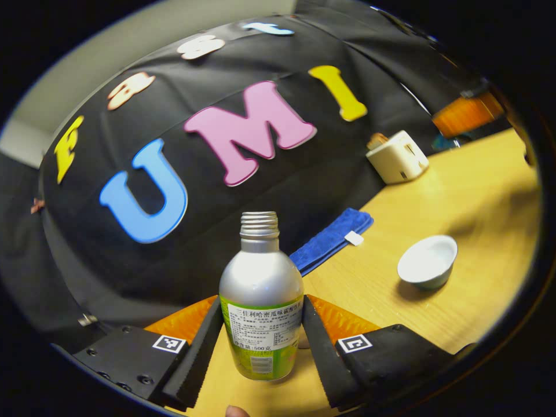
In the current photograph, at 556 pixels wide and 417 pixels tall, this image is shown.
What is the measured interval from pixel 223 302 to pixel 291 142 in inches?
17.89

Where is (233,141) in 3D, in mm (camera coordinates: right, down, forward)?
(-111, -196, 438)

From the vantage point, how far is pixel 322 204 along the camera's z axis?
50.5 centimetres

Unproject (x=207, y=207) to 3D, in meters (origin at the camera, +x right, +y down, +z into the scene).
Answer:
(-0.177, -0.003, 0.444)

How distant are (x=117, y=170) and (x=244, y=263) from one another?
1.822 feet

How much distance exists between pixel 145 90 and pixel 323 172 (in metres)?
0.66

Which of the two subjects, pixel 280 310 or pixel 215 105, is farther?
pixel 215 105

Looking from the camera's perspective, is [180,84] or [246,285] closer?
[246,285]

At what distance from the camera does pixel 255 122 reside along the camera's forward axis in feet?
1.45

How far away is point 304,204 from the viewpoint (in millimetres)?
495

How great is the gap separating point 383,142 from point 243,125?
0.41 metres

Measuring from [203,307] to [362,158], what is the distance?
58.0cm

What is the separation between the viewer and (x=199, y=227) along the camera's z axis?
0.44 meters

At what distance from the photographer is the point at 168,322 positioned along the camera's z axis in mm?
74

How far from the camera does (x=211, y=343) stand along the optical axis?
7.6 centimetres

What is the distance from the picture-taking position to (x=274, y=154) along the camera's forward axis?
0.46m

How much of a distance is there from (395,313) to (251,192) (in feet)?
1.37

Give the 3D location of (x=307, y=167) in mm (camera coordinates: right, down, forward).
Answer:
(80, -125, 487)

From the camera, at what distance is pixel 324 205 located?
506 mm

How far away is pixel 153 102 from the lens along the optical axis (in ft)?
1.27

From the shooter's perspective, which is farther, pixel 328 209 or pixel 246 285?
pixel 328 209
